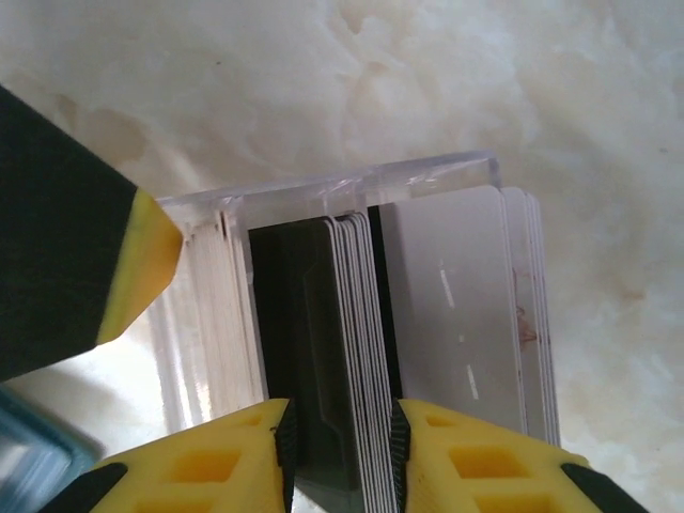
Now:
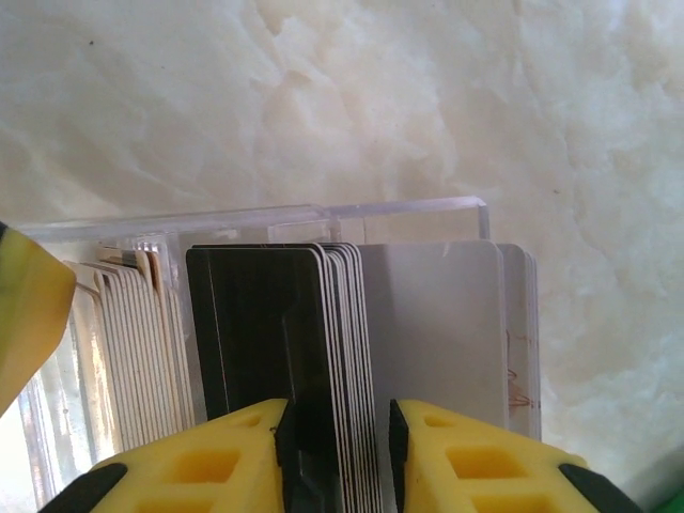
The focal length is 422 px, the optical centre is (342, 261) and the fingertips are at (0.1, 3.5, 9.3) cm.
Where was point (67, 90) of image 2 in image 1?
[203, 100]
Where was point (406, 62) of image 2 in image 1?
[480, 38]
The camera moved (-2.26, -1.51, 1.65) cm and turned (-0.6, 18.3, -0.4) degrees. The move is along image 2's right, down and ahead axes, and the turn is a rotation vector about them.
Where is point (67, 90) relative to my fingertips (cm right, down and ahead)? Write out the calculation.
In image 1: (203, 100)
Lens distortion: small
Corrected for the turn = (203, 100) rotated by (0.6, -18.3, 0.4) degrees = (30, 63)
Parallax in x = 30 − 67 = -37 px
Pixels from centre = 30 − 342 = -312 px
Depth = (focal length × move right − pixels from centre × move ahead) / parallax = (422 × (-2.26) − (-312) × 1.65) / (-37) = (-953.72 − (-514.8)) / (-37) = -438.92 / (-37) = 11.9 cm
Right of the camera ≈ -7.9 cm
Down from the camera ≈ -4.9 cm
From the fingertips = (right, down, depth) − fingertips = (-7.9, -4.9, 11.9) − (0.1, 3.5, 9.3) = (-8.0, -8.4, 2.6) cm
Is that point where the fingertips would close? no
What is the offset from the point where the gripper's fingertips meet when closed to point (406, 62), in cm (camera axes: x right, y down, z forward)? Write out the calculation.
In image 1: (480, 38)
Lens distortion: small
Corrected for the turn = (480, 38) rotated by (0.6, -18.3, 0.4) degrees = (342, 44)
Parallax in x = 342 − 406 = -64 px
Pixels from centre = 342 − 342 = 0 px
Depth = (focal length × move right − pixels from centre × move ahead) / parallax = (422 × (-2.26) − 0 × 1.65) / (-64) = (-953.72 − 0) / (-64) = -953.72 / (-64) = 14.9 cm
Right of the camera = (x − centre x) × depth / focal length = (406 − 342) × 14.9 / 422 = 2.3 cm
Down from the camera = (y − centre y) × depth / focal length = (62 − 261) × 14.9 / 422 = -7.0 cm
From the fingertips = (right, down, depth) − fingertips = (2.3, -7.0, 14.9) − (0.1, 3.5, 9.3) = (2.2, -10.5, 5.6) cm
Is that point where the fingertips would close? no
